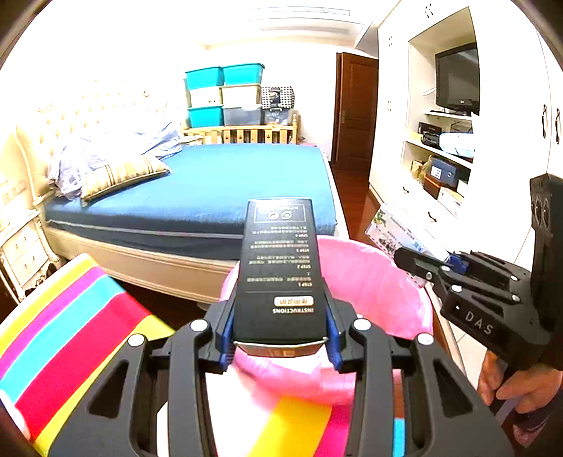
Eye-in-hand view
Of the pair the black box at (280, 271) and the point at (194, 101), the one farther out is the point at (194, 101).
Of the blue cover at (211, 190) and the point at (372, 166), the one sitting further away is the point at (372, 166).
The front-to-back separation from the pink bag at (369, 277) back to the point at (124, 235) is 47.9cm.
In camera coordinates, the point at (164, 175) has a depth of 111.4cm.
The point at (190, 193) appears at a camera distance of 87.6cm.
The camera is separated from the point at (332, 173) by 336.3cm.
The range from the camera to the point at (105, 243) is 82.7cm.
